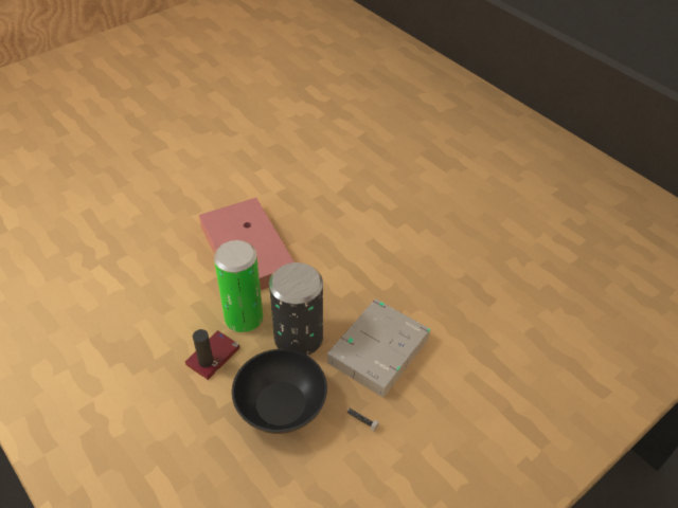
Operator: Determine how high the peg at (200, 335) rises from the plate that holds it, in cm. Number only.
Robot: 5.8
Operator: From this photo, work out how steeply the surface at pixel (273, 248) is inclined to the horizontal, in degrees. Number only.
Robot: 0
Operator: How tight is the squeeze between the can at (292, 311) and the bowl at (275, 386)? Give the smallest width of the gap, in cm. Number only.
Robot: 1.2
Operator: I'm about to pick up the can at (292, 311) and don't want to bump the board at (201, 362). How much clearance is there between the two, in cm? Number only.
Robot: 4.6
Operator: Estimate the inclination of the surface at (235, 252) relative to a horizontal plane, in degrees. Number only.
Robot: 0
